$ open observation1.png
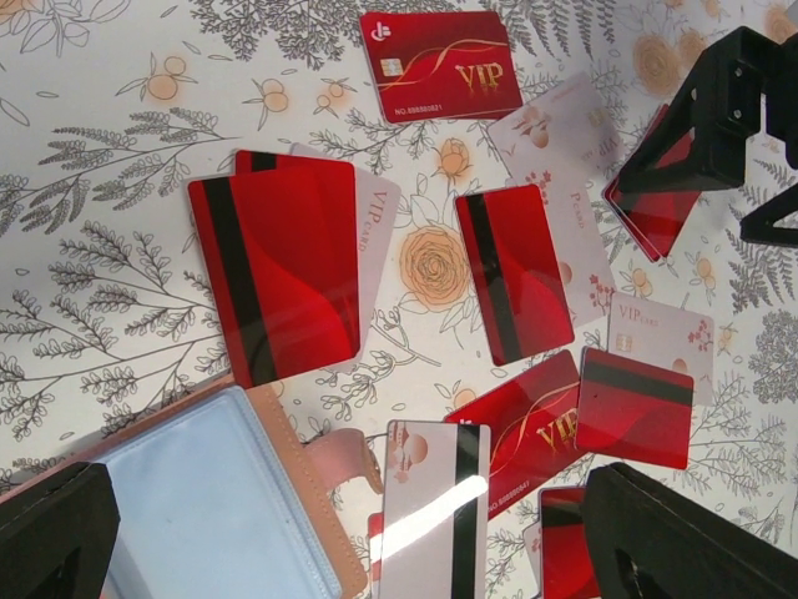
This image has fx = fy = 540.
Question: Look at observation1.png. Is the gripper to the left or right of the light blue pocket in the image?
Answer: right

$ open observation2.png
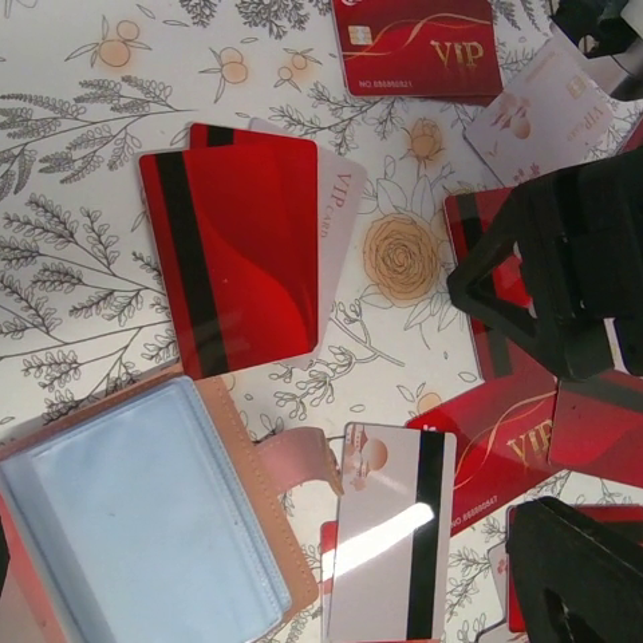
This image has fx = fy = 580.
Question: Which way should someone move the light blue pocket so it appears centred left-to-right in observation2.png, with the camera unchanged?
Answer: right

